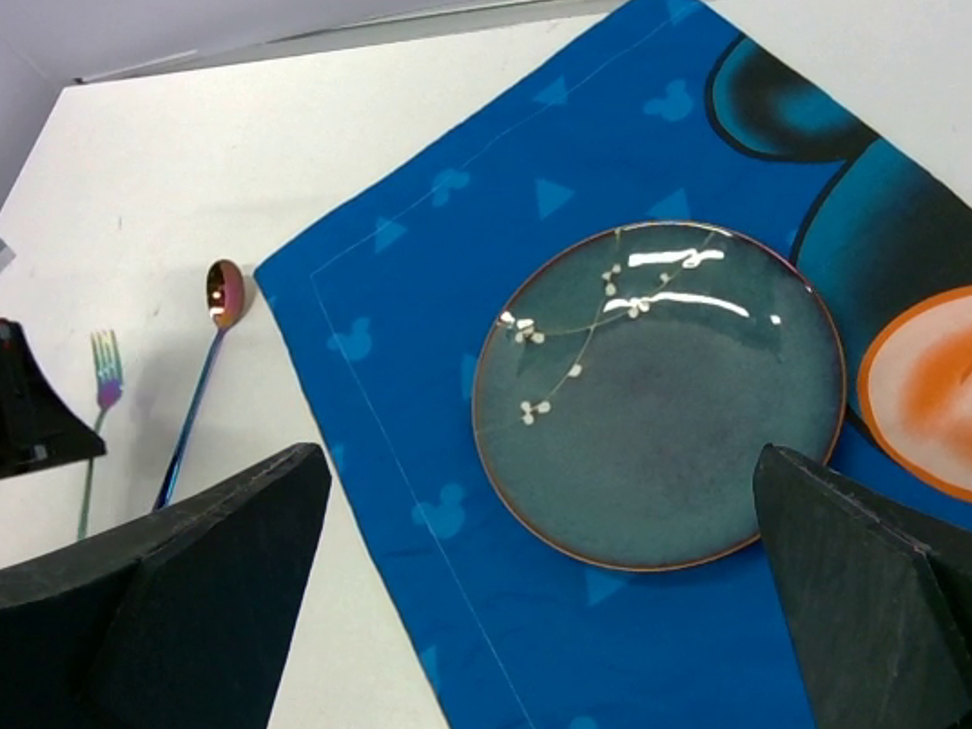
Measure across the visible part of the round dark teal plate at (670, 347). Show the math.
Real size ≈ 21.1 cm
Opposite edges: (535, 532), (775, 255)
Apparent size = √((775 - 535)² + (532 - 255)²) = 367 px
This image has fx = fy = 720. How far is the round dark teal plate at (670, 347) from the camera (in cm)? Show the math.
Distance from the camera = focal length · real size / apparent size = 720 · 21.1 / 367 = 41.4 cm
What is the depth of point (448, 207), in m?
0.55
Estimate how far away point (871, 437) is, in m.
0.38
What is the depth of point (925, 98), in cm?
45.3
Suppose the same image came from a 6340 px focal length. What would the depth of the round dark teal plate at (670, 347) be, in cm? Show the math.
Distance from the camera = focal length · real size / apparent size = 6340 · 21.1 / 367 = 364.5 cm
